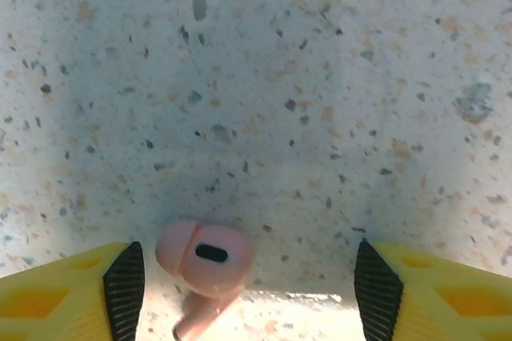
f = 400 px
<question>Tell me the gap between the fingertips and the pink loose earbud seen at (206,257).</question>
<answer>0.013 meters</answer>
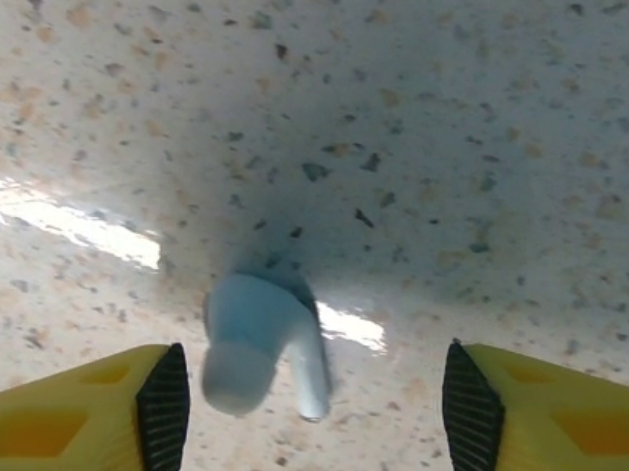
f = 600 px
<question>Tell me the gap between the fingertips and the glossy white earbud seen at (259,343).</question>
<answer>0.010 meters</answer>
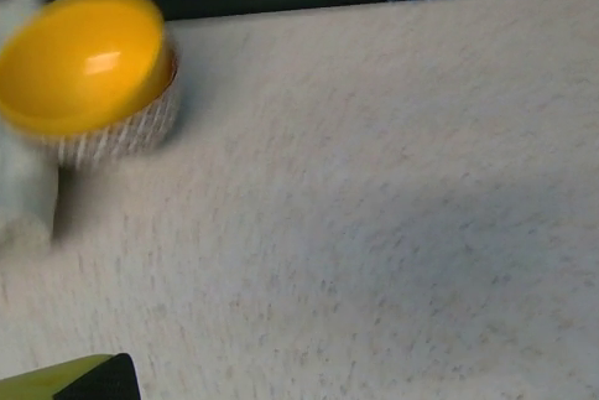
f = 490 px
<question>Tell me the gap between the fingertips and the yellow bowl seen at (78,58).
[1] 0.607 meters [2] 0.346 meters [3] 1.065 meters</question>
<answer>2</answer>
